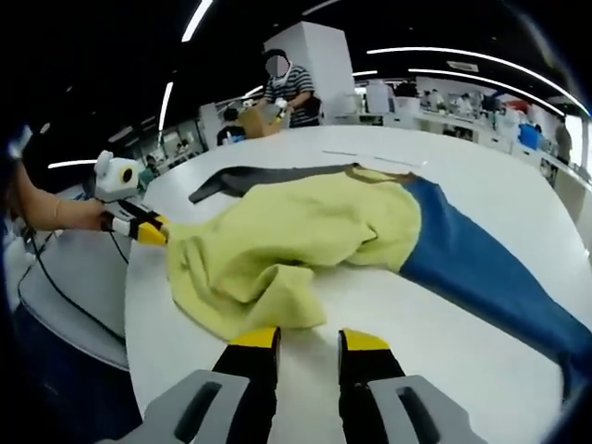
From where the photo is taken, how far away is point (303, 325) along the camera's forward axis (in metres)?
0.12

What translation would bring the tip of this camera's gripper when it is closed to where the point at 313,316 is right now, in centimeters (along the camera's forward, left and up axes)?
(-0.5, 0.7, 0.3)

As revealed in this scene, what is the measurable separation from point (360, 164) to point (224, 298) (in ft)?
1.22

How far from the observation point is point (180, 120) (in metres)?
3.80

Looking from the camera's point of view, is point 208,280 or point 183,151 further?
point 183,151

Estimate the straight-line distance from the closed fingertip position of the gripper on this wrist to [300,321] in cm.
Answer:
1.7

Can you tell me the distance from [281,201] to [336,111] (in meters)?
2.93

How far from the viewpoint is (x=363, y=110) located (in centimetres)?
212.8

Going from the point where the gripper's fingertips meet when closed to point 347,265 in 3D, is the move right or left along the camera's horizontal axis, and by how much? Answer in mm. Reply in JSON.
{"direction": "right", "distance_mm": 26}

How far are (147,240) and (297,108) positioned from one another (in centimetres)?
158.2

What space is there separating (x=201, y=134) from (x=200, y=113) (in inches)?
25.51

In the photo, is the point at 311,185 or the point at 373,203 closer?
the point at 373,203

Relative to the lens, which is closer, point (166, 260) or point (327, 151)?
point (166, 260)

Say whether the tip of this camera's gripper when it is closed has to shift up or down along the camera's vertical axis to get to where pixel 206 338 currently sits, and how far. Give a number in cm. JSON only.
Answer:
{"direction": "down", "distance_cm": 2.8}

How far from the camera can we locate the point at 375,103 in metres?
1.89

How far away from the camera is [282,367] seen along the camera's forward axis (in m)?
0.11

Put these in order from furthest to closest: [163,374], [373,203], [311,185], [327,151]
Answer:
[327,151] → [311,185] → [373,203] → [163,374]

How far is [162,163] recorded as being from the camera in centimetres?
390.8

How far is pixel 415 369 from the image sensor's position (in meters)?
0.09

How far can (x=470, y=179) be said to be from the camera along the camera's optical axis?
0.27 meters

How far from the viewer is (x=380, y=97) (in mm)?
1800

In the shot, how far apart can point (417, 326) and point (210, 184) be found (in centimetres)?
51.6

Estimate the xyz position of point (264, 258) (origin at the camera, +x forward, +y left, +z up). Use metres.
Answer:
(0.161, 0.035, -0.017)

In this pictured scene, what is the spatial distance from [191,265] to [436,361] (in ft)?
0.76

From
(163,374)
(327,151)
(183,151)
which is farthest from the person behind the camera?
(183,151)

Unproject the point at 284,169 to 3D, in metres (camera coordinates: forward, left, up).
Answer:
(0.421, 0.048, 0.154)

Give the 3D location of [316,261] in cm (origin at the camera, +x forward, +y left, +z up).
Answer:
(15.8, -0.9, -1.9)
